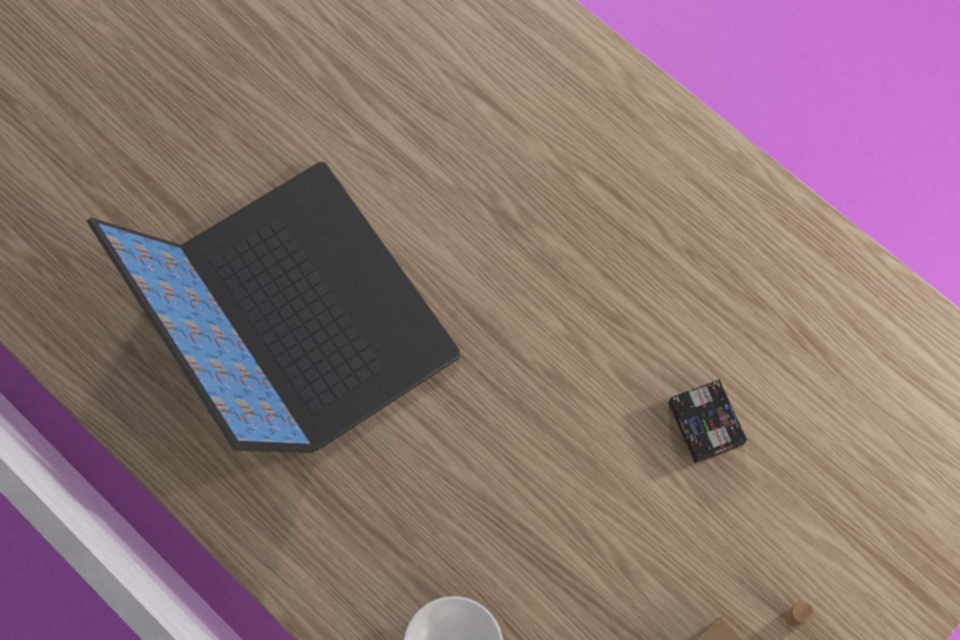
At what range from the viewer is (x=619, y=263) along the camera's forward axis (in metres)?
1.868

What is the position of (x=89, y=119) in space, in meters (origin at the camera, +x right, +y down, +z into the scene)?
(-0.556, -0.285, 1.935)

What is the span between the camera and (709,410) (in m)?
1.768

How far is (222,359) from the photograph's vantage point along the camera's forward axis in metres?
1.703

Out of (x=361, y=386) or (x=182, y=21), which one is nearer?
(x=361, y=386)

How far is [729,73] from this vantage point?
2.662 meters

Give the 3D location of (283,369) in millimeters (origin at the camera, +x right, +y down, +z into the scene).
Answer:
(-260, 66, 1802)

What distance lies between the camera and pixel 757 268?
6.126ft

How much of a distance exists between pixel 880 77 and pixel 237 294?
1.453 metres

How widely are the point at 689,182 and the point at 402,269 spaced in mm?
422

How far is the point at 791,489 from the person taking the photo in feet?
5.791

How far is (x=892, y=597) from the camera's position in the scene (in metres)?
1.720

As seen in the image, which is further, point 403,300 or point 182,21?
point 182,21

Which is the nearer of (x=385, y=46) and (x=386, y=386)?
(x=386, y=386)

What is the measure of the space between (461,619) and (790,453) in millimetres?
481

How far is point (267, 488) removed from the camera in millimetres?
1761

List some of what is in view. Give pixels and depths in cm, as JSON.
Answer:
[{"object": "laptop", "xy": [285, 315], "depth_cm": 182.6}, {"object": "cylinder", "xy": [798, 614], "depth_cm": 166.5}]

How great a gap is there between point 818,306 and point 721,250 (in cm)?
15.1
